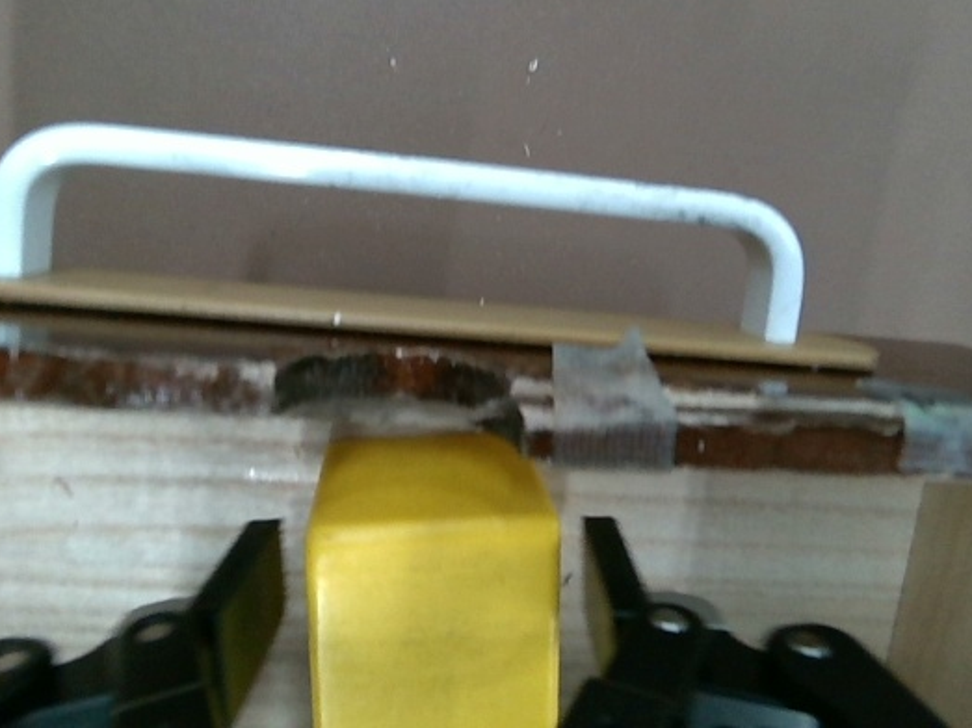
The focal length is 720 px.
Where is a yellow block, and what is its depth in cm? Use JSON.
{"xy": [432, 533], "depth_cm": 12.7}
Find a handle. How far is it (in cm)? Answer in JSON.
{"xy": [32, 171], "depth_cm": 13.4}
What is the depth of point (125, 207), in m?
0.275
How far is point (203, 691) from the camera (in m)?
0.090
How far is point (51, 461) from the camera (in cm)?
17.0
